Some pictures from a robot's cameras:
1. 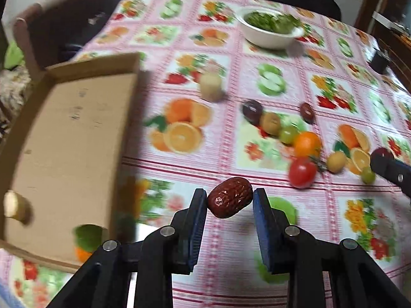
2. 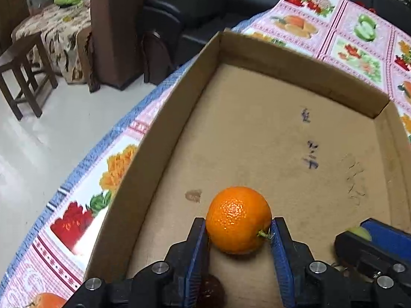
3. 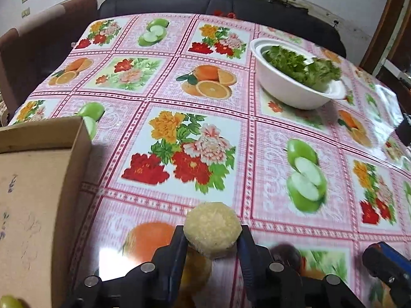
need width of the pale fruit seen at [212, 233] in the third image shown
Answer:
Close to 32 millimetres.
